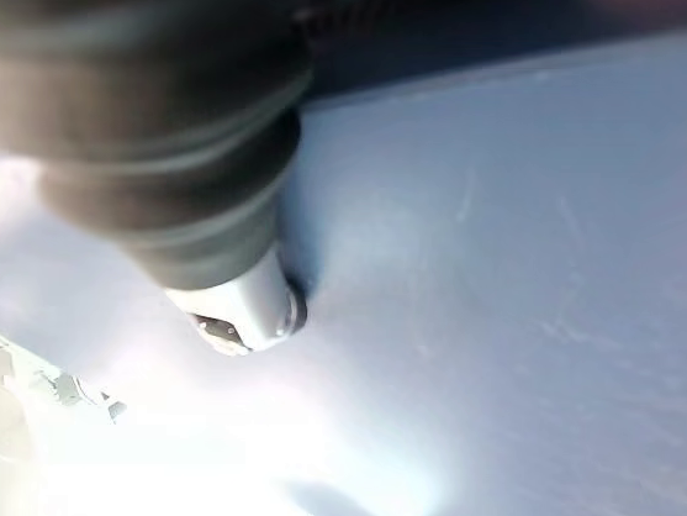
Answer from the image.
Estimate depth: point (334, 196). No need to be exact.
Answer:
8 cm.
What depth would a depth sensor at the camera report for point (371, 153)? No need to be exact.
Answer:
7 cm.
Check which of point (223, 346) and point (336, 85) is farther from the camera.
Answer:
Point (223, 346).
